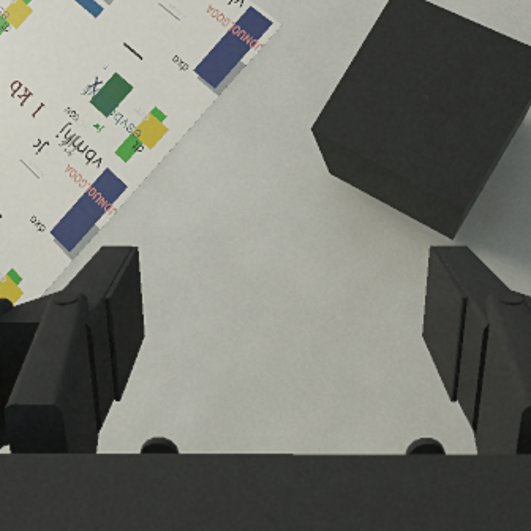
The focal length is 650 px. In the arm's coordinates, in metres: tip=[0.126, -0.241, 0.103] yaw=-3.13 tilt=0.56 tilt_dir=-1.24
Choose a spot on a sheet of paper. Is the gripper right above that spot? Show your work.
Sheet of paper: at (21, 101)
Where the gripper would land: (324, 313)
Error right in the picture ~ -0.127 m
Error up in the picture ~ 0.090 m
Picture right, in the arm's axes = (cos(yaw), sin(yaw)) = (cos(-3.13), sin(-3.13)) = (-1.000, -0.012)
Picture up, in the arm's axes = (-sin(yaw), cos(yaw)) = (0.012, -1.000)
Move = error right * picture right + error up * picture up = -0.127 * (-1.000, -0.012) + 0.090 * (0.012, -1.000) = (0.128, -0.088) m
Target = tip + move = (0.126, -0.241) + (0.128, -0.088) = (0.254, -0.329) m
Length of the move = sqrt(0.128**2 + (-0.088)**2) = 0.155 m
Lined up (within 0.02 m)? 0.155 >= 0.02, so no
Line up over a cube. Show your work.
Cube: at (427, 109)
Where the gripper would land: (324, 313)
Error right in the picture ~ 0.037 m
Error up in the picture ~ 0.056 m
Picture right, in the arm's axes = (cos(yaw), sin(yaw)) = (cos(-3.13), sin(-3.13)) = (-1.000, -0.012)
Picture up, in the arm's axes = (-sin(yaw), cos(yaw)) = (0.012, -1.000)
Move = error right * picture right + error up * picture up = 0.037 * (-1.000, -0.012) + 0.056 * (0.012, -1.000) = (-0.036, -0.056) m
Target = tip + move = (0.126, -0.241) + (-0.036, -0.056) = (0.090, -0.297) m
Length of the move = sqrt((-0.036)**2 + (-0.056)**2) = 0.067 m
Lined up before moving (within 0.02 m)? 0.067 >= 0.02, so no
